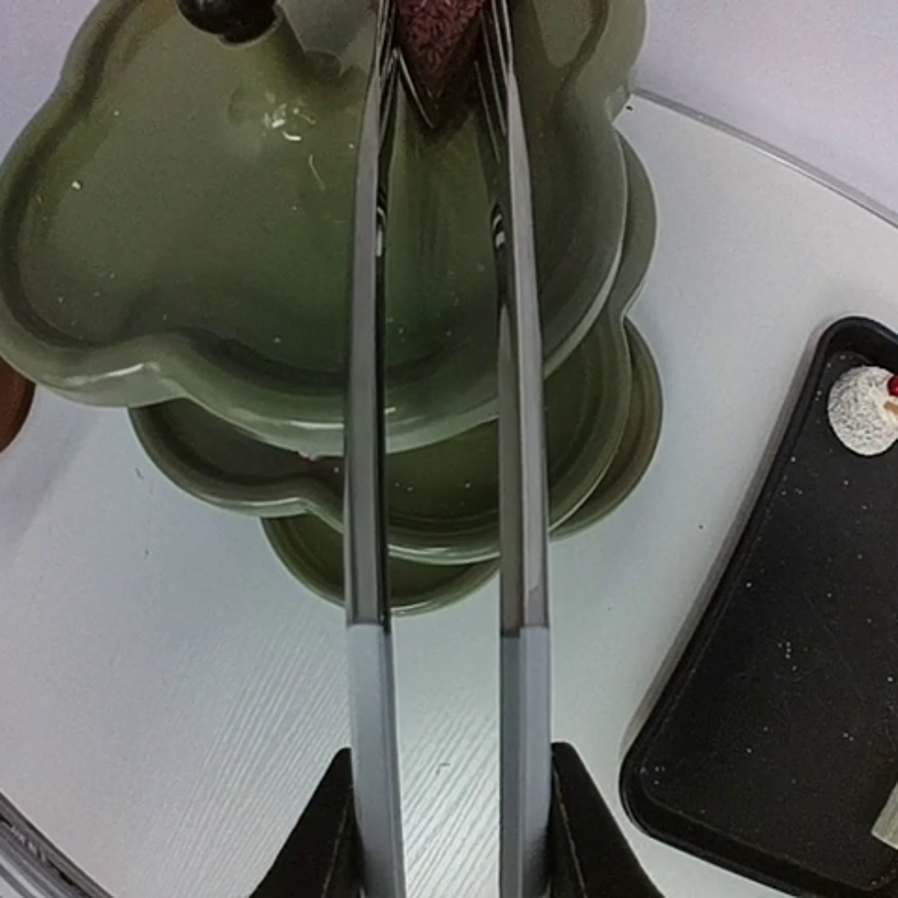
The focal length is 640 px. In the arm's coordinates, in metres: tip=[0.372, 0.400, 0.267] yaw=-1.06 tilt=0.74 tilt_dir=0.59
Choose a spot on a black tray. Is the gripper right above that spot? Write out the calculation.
Black tray: at (870, 627)
Spot straight below the gripper: (494, 672)
Error right in the image: about 0.235 m
Error up in the image: about 0.007 m
Image right, in the arm's axes = (cos(yaw), sin(yaw)) = (cos(-1.06), sin(-1.06)) = (0.489, -0.872)
Image up, in the arm's axes = (-sin(yaw), cos(yaw)) = (0.872, 0.489)
Move = error right * image right + error up * image up = 0.235 * (0.489, -0.872) + 0.007 * (0.872, 0.489) = (0.121, -0.201) m
Goal = tip + move = (0.372, 0.400) + (0.121, -0.201) = (0.493, 0.199) m
Distance to move = sqrt(0.121^2 + (-0.201)^2) = 0.235 m
Lined up (within 0.02 m)? 0.235 >= 0.02, so no
